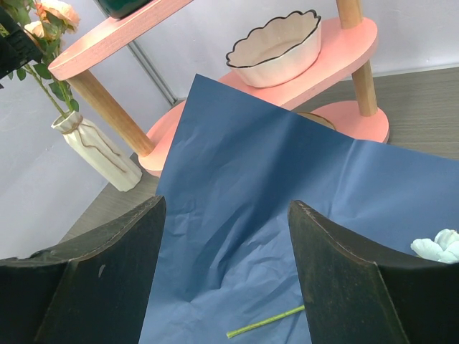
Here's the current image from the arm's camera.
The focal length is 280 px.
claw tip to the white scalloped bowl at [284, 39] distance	38.3 cm
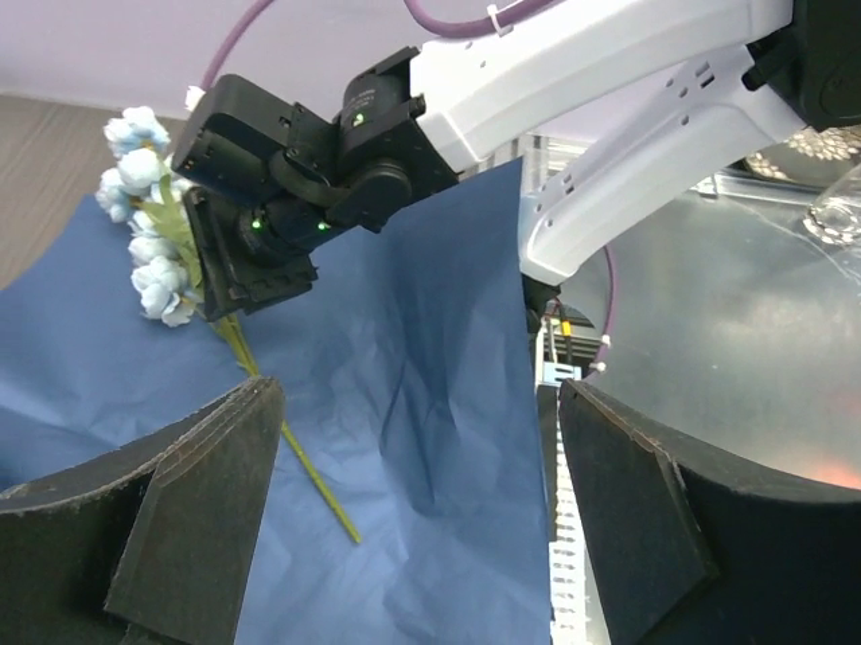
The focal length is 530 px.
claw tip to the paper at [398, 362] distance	35.1 cm
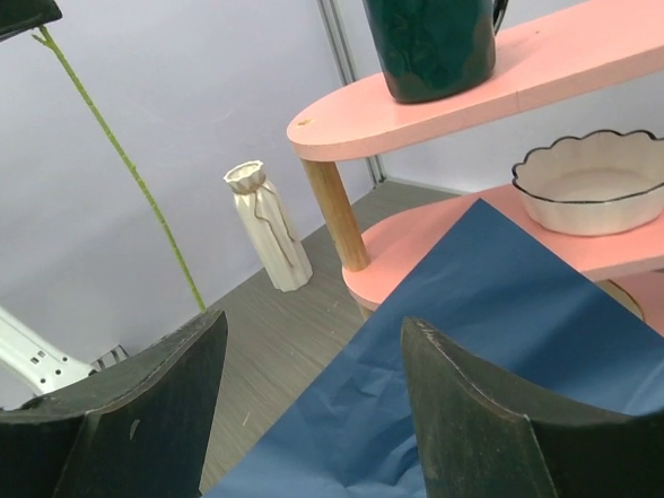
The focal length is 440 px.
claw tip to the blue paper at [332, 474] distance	40.2 cm
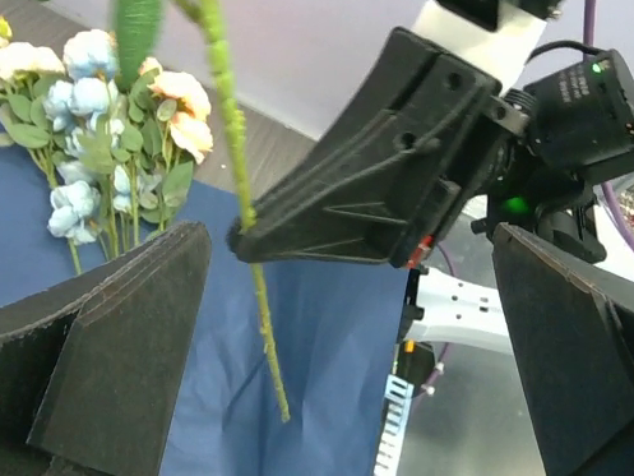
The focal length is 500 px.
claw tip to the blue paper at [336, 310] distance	34.8 cm
